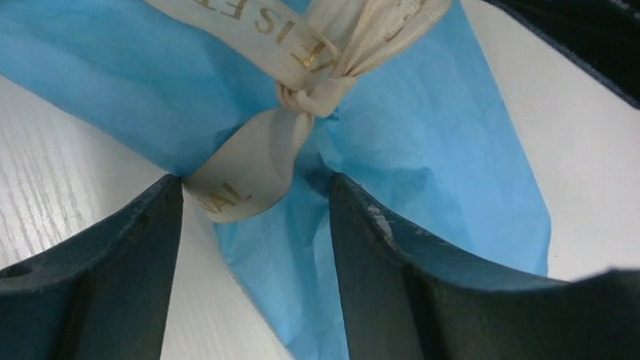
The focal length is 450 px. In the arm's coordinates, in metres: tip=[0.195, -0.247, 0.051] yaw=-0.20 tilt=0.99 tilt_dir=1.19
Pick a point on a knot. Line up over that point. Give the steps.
Knot: pixel (317, 102)
Where the gripper would land: (253, 184)
Error right in the image ~ 0.012 m
Error up in the image ~ 0.024 m
Image right, in the arm's axes = (cos(yaw), sin(yaw)) = (cos(-0.20), sin(-0.20)) = (0.980, -0.199)
Image up, in the arm's axes = (-sin(yaw), cos(yaw)) = (0.199, 0.980)
Move = error right * image right + error up * image up = 0.012 * (0.980, -0.199) + 0.024 * (0.199, 0.980) = (0.017, 0.021) m
Goal = tip + move = (0.195, -0.247) + (0.017, 0.021) = (0.212, -0.226) m
Length of the move = sqrt(0.017**2 + 0.021**2) = 0.027 m
Lined up before the move (within 0.02 m)? 0.027 >= 0.02, so no
